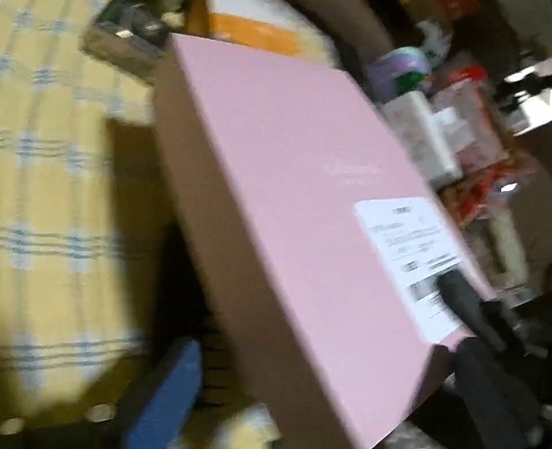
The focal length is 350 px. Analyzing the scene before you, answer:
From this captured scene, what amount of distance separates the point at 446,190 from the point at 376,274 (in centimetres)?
52.8

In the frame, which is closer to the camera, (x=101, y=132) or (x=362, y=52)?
(x=101, y=132)

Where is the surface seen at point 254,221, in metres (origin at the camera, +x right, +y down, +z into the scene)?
(-0.006, -0.001, 0.097)

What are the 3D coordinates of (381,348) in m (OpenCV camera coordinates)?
(0.030, 0.037, 0.095)

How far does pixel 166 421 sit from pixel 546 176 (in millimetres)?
2046

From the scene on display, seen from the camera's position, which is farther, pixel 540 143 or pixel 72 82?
pixel 540 143

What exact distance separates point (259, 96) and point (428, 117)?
1.648 feet

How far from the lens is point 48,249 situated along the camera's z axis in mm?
129

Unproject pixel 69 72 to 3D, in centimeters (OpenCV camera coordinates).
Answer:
(-12.2, -8.8, 16.4)

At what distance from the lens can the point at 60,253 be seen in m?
0.13

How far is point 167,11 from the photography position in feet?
0.80

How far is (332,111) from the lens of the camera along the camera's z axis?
6.03 inches

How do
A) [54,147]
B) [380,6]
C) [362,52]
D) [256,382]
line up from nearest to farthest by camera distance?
[256,382] < [54,147] < [362,52] < [380,6]

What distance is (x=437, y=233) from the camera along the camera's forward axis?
0.14 meters

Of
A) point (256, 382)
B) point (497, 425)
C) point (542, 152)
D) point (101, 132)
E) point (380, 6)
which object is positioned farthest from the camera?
point (542, 152)

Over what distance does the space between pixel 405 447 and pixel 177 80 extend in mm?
328

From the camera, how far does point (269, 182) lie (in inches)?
4.27

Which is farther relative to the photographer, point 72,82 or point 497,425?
point 72,82

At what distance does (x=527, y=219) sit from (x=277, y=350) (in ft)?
6.35

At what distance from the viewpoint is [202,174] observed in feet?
0.36

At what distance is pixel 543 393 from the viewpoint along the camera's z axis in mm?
123

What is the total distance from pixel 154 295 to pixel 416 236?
0.404 feet

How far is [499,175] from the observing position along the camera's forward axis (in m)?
0.52
